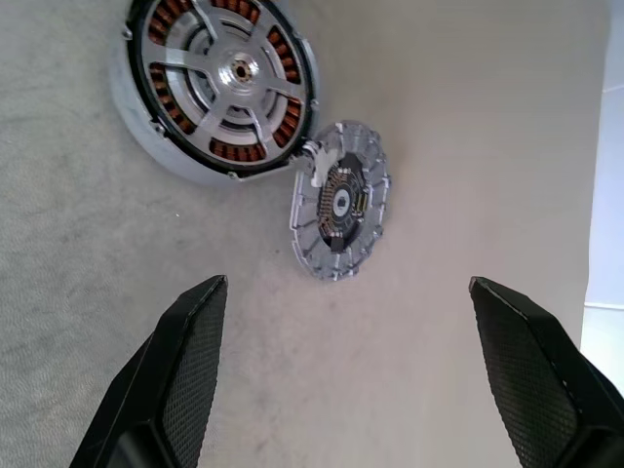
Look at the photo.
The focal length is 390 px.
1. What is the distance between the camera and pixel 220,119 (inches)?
Approximately 5.5 in
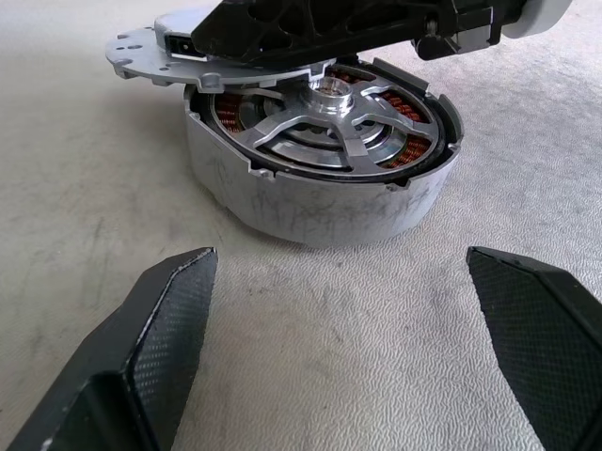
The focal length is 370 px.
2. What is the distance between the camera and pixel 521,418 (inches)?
Approximately 3.0 in
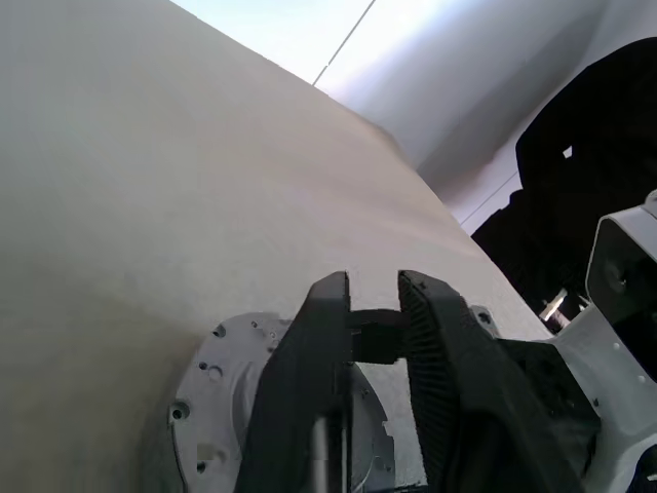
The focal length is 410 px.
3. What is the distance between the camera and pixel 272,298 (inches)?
Approximately 9.8 in
